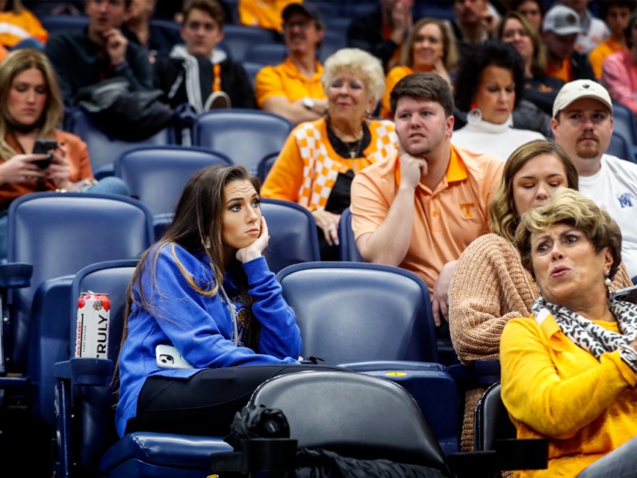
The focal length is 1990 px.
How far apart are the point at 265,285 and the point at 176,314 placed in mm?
467

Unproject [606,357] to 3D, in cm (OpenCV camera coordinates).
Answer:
(61, 25, 424)

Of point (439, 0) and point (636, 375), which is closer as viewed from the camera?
point (636, 375)

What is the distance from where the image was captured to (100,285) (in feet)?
19.0

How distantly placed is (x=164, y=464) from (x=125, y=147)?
5.42 metres

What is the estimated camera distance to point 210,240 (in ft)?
18.5

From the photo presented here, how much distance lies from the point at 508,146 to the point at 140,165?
63.2 inches

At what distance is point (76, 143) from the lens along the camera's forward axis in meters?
8.80

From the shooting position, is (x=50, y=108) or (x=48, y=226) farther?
(x=50, y=108)

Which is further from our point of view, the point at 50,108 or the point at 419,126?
the point at 50,108

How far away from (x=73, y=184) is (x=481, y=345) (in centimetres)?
344

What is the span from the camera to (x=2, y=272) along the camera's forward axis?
631 centimetres

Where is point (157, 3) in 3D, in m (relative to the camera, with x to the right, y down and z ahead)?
(-1.24, -1.81, 15.37)

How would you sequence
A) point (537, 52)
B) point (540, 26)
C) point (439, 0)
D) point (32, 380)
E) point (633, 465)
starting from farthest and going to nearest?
point (439, 0), point (540, 26), point (537, 52), point (32, 380), point (633, 465)

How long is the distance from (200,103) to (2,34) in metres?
1.83

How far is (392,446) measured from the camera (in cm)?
424

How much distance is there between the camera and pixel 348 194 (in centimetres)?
834

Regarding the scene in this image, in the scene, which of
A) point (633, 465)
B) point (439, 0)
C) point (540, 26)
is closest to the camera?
point (633, 465)

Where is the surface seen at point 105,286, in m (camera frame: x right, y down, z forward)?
(-0.62, 0.14, 5.81)

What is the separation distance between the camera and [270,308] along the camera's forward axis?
219 inches

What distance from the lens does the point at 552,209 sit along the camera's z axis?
4814 millimetres

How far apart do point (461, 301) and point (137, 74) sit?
5683 millimetres

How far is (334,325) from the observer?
6117 mm
